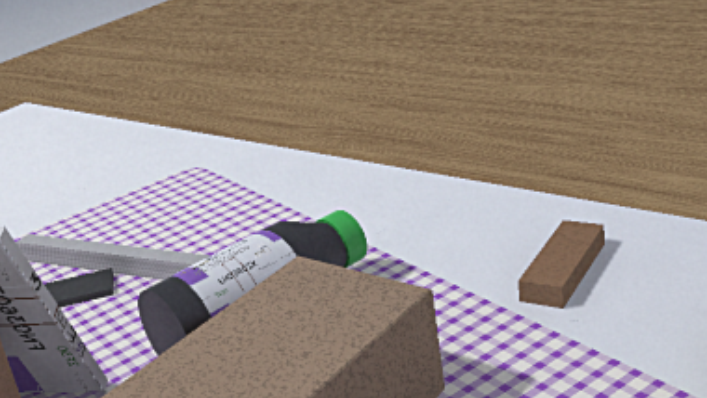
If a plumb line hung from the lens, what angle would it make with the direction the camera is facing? About 65 degrees
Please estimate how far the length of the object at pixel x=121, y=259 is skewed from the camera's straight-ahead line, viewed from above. About 61 degrees
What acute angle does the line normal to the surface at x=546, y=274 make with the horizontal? About 89 degrees
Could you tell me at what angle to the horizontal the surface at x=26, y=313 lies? About 69 degrees
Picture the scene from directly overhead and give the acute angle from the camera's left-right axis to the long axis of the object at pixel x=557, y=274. About 60 degrees
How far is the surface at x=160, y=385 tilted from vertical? About 90 degrees
